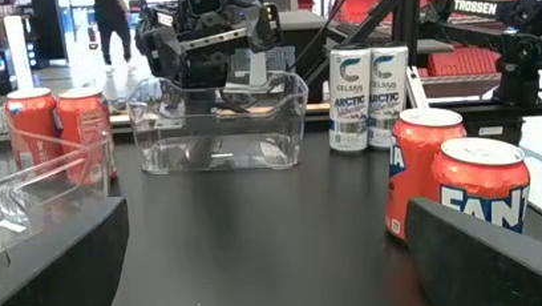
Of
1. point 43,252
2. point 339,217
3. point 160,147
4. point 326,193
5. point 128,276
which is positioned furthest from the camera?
point 160,147

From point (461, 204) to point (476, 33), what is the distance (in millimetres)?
648

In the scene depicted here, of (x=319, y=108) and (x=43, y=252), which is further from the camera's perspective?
(x=319, y=108)

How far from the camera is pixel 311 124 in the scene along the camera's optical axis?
2.584 feet

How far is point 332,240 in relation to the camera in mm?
442

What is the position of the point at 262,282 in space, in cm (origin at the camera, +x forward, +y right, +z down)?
(38.0, -0.8, 11.3)

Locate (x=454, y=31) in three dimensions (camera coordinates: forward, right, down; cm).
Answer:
(87.5, 36.4, -24.2)

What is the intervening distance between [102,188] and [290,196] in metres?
0.22

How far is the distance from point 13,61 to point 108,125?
430.0 centimetres

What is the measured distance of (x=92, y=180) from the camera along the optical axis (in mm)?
426

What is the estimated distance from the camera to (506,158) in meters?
0.31

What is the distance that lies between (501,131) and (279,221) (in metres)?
0.60

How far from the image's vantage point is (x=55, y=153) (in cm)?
50.7

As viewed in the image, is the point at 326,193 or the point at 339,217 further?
the point at 326,193

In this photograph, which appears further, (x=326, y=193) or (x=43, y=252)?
(x=326, y=193)

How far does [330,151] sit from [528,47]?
0.44m

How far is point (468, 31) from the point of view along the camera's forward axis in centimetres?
85.2

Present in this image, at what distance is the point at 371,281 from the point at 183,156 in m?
0.32

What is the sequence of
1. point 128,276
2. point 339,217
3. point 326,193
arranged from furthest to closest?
point 326,193
point 339,217
point 128,276

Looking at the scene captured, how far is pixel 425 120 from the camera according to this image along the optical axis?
40.0 cm

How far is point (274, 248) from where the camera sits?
429 mm

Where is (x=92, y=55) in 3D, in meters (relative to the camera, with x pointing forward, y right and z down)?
(4.277, -1.848, -1.009)

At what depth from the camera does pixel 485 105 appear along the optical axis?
34.44 inches
